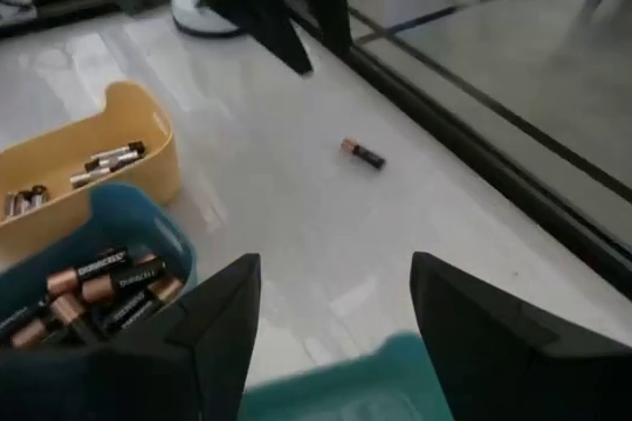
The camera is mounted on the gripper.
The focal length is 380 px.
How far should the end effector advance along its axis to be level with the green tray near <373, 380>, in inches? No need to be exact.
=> 3 in
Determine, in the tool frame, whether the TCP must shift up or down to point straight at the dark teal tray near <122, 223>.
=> down
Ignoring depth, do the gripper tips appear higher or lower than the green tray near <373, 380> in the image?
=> higher
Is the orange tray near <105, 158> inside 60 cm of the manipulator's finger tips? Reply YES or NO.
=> YES
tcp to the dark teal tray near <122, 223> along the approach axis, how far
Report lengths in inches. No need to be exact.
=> 5 in
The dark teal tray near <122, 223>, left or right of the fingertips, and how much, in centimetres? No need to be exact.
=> 13 cm left
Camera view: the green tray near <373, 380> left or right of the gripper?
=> right
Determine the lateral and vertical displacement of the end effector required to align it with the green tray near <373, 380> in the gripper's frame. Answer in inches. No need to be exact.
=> 1 in right, 4 in down
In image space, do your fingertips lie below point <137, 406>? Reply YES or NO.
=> NO
